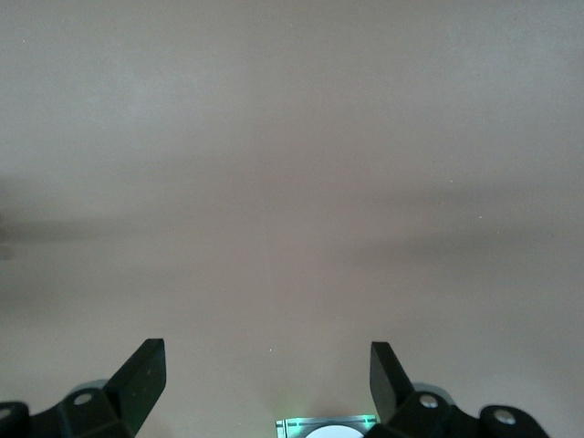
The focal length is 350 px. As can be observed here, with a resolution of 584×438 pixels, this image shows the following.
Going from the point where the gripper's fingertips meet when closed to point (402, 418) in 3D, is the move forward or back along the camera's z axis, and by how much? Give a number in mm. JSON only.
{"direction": "back", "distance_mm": 67}

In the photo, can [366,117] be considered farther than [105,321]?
No

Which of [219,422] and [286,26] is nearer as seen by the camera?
[286,26]

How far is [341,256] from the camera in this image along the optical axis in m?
0.592

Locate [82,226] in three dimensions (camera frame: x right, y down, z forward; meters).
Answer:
(-0.354, 0.011, 0.586)

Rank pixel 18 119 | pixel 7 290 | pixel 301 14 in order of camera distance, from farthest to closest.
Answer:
pixel 7 290 → pixel 18 119 → pixel 301 14

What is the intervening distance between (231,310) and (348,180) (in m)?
0.303

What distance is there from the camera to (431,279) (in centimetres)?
60.0

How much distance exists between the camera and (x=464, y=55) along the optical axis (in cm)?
50.8

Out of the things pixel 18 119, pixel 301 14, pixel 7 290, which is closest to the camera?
pixel 301 14

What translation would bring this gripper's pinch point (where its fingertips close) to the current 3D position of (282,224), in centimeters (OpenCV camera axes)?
(-0.9, -5.4, 41.5)

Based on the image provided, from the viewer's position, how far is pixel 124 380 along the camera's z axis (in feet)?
0.382

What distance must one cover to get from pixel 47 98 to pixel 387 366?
24.63 inches

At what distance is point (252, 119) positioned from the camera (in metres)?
0.537

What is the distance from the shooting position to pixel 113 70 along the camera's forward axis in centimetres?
52.2

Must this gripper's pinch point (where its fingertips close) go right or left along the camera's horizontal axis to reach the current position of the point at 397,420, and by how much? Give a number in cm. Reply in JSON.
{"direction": "right", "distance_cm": 3.9}

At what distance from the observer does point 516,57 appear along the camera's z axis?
0.508 meters

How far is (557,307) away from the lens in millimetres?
608

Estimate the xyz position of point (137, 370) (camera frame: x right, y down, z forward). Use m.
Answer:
(-0.055, 0.053, 0.123)

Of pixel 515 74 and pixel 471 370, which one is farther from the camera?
pixel 471 370

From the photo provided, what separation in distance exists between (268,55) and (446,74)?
26.3 centimetres

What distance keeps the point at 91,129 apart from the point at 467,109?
22.70 inches

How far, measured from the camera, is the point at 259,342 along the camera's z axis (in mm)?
637

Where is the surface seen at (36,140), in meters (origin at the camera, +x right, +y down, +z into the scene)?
(-0.405, -0.125, 0.551)

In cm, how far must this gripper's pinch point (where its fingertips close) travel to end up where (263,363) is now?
52.8

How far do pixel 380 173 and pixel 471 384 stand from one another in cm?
43.7

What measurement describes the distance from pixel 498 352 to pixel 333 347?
0.299 meters
